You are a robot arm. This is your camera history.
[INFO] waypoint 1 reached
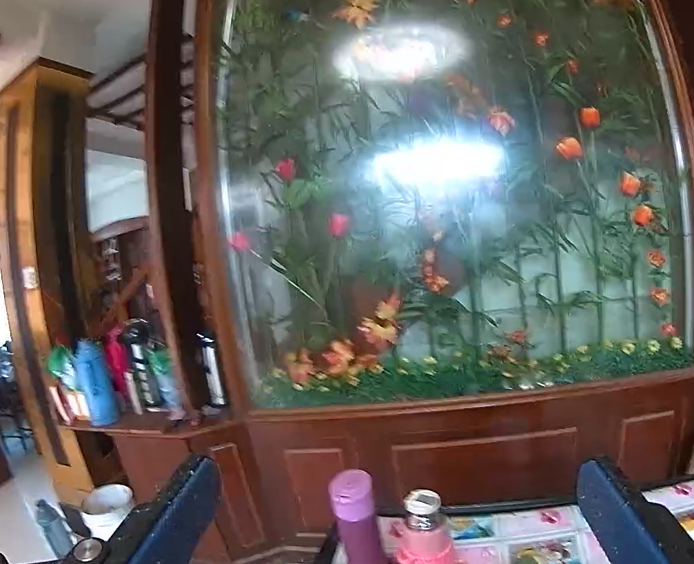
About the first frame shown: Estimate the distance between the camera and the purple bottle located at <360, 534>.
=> roughly 2 ft
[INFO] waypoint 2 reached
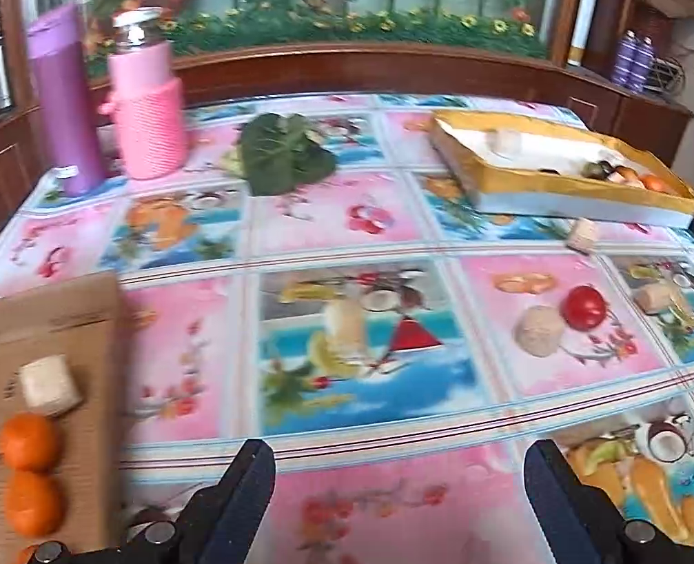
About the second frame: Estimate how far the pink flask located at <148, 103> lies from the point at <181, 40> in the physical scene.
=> roughly 3 ft
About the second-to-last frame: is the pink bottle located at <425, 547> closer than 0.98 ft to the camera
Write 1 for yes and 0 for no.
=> 0
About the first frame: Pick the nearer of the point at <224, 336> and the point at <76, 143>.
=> the point at <224, 336>
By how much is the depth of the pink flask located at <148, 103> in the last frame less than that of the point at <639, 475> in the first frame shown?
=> 3 ft
